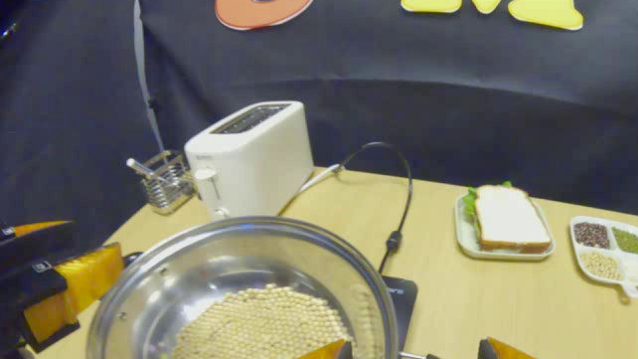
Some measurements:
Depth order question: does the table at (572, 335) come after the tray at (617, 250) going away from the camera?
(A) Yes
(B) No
B
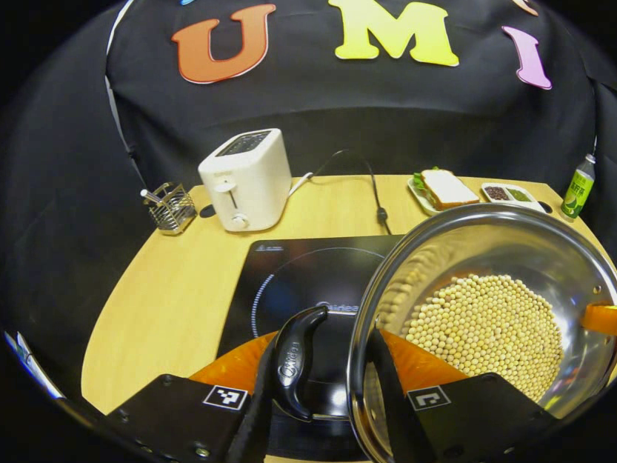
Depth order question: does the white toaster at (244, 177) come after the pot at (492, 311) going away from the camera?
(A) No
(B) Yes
B
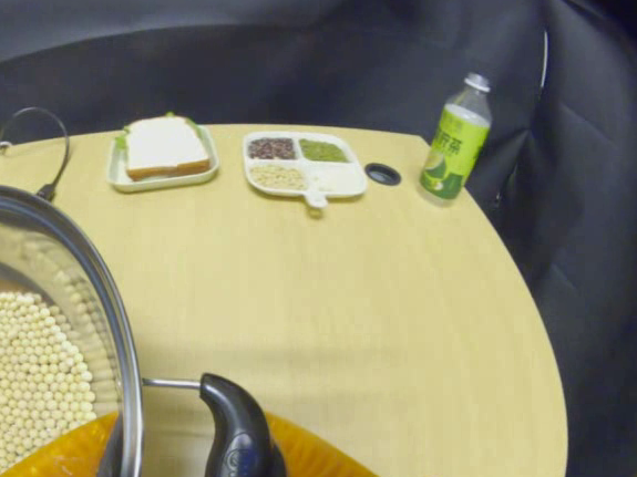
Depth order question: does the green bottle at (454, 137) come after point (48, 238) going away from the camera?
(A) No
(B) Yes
B
